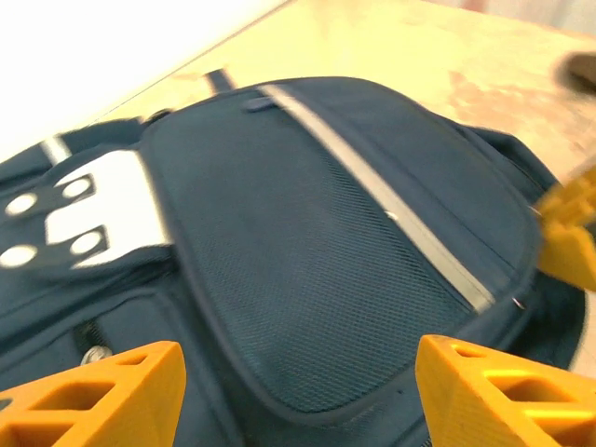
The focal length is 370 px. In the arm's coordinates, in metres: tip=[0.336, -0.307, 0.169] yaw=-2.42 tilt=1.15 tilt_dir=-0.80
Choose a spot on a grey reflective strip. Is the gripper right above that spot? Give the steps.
Grey reflective strip: pixel (440, 256)
Going straight down, the gripper lands at: (320, 416)
Offset right in the image ≈ 0.055 m
Offset up in the image ≈ 0.056 m
Image right, in the arm's axes = (cos(yaw), sin(yaw)) = (cos(-2.42), sin(-2.42)) = (-0.751, -0.661)
Image up, in the arm's axes = (-sin(yaw), cos(yaw)) = (0.661, -0.751)
Move = offset right × image right + offset up × image up = 0.055 × (-0.751, -0.661) + 0.056 × (0.661, -0.751) = (-0.004, -0.078) m
Target = tip + move = (0.336, -0.307) + (-0.004, -0.078) = (0.332, -0.385) m
Length of the move = √((-0.004)² + (-0.078)²) = 0.078 m
Lined up (within 0.02 m)? 0.078 ≥ 0.02, so no
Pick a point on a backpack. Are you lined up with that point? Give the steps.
Backpack: pixel (289, 228)
Going straight down, the gripper lands at: (320, 416)
Offset right in the image ≈ -0.013 m
Offset up in the image ≈ 0.088 m
Image right, in the arm's axes = (cos(yaw), sin(yaw)) = (cos(-2.42), sin(-2.42)) = (-0.751, -0.661)
Image up, in the arm's axes = (-sin(yaw), cos(yaw)) = (0.661, -0.751)
Move = offset right × image right + offset up × image up = -0.013 × (-0.751, -0.661) + 0.088 × (0.661, -0.751) = (0.068, -0.057) m
Target = tip + move = (0.336, -0.307) + (0.068, -0.057) = (0.404, -0.364) m
Length of the move = √(0.068² + (-0.057)²) = 0.089 m
Lined up (within 0.02 m)? 0.089 ≥ 0.02, so no
